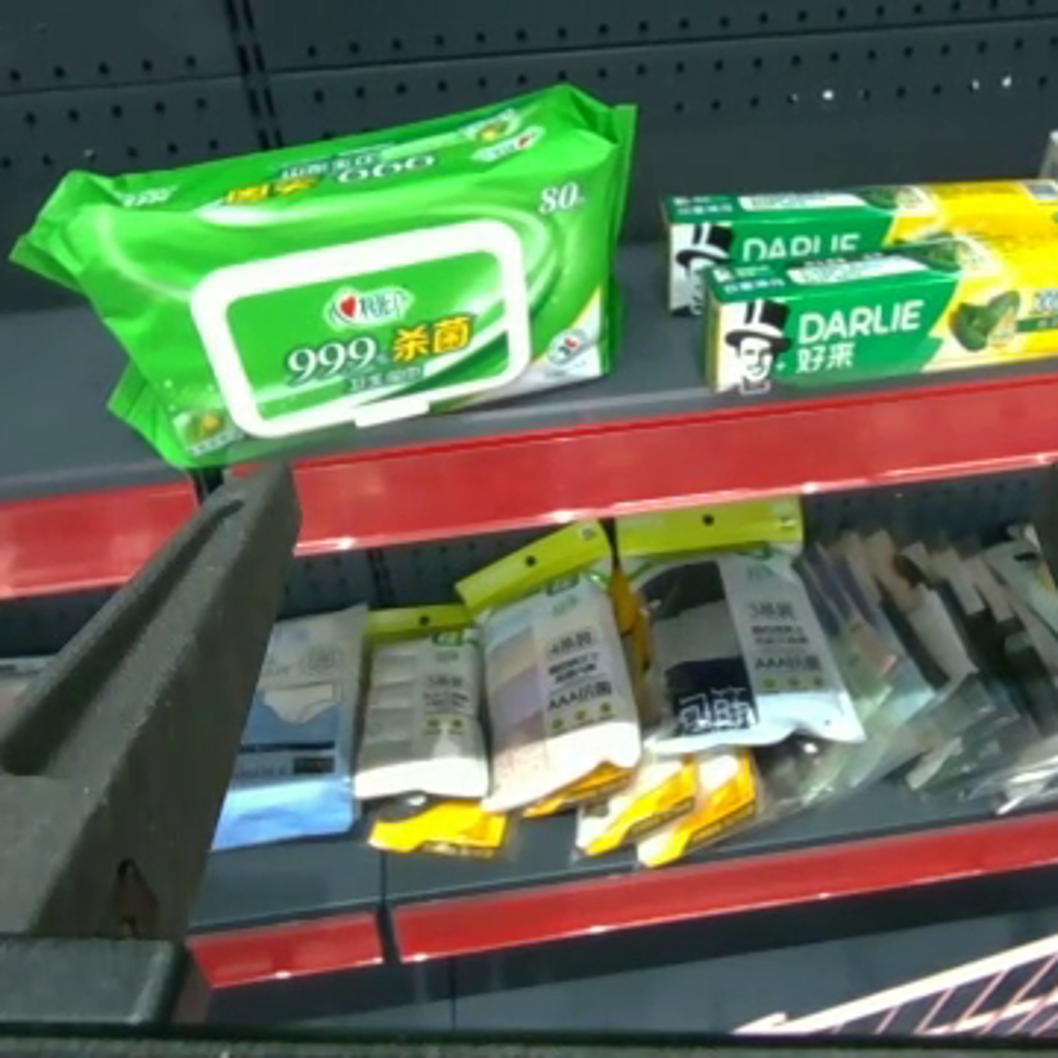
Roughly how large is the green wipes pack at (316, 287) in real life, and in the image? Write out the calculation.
Actual size ≈ 18.8 cm
Endpoints: (109, 325), (615, 233)
Apparent size = √((615 − 109)² + (325 − 233)²) = 514 px
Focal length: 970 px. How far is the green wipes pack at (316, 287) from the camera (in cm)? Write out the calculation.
Distance from the camera = focal length × actual size / apparent size = 970 × 18.8 / 514 = 35.5 cm
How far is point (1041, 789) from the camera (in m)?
0.85
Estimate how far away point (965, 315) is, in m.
0.43
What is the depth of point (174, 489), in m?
0.39
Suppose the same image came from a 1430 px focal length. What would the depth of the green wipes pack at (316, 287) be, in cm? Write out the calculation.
Distance from the camera = focal length × actual size / apparent size = 1430 × 18.8 / 514 = 52.3 cm
